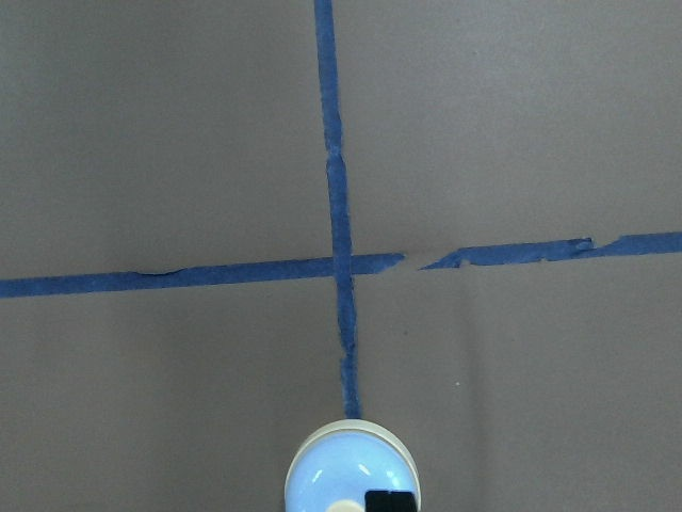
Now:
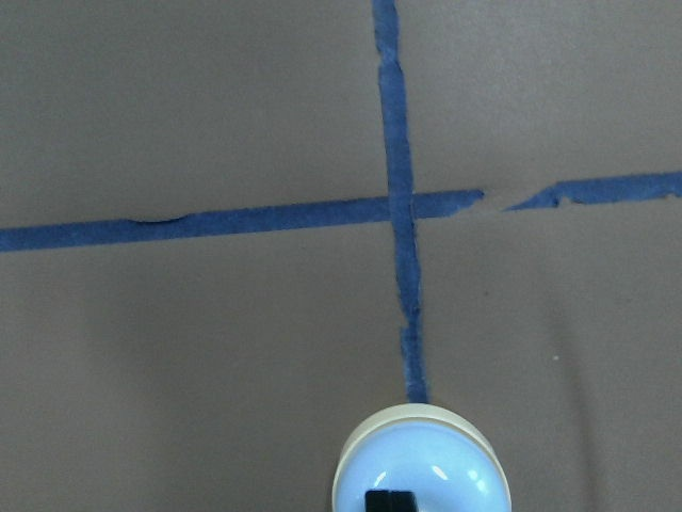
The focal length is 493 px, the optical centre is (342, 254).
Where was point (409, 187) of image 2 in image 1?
[348, 250]
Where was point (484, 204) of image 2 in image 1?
[404, 264]
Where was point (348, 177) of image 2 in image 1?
[303, 242]
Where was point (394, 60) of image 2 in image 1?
[339, 154]
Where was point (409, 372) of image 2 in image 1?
[347, 393]
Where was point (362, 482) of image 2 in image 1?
[305, 479]
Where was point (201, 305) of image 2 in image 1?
[189, 339]
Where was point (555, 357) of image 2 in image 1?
[457, 383]
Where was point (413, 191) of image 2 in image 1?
[352, 253]
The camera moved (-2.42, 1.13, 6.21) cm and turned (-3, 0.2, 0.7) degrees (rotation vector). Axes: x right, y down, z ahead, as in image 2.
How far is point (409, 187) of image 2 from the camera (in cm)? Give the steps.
In image 1: (348, 250)
Lens distortion: small
Corrected for the turn = (348, 250) rotated by (3, -0.2, -0.7) degrees = (346, 224)
Parallax in x = 346 - 409 = -63 px
Pixels from centre = 346 - 342 = 4 px
Depth = (focal length · move right - pixels from centre · move ahead) / parallax = (493 · (-2.42) - 4 · 6.21) / (-63) = (-1193.06 - 24.84) / (-63) = -1217.9 / (-63) = 19.3 cm
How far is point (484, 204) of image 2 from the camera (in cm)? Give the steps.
In image 1: (404, 264)
Lens distortion: small
Corrected for the turn = (404, 264) rotated by (3, -0.2, -0.7) degrees = (402, 237)
Parallax in x = 402 - 484 = -82 px
Pixels from centre = 402 - 342 = 60 px
Depth = (focal length · move right - pixels from centre · move ahead) / parallax = (493 · (-2.42) - 60 · 6.21) / (-82) = (-1193.06 - 372.6) / (-82) = -1565.66 / (-82) = 19.1 cm
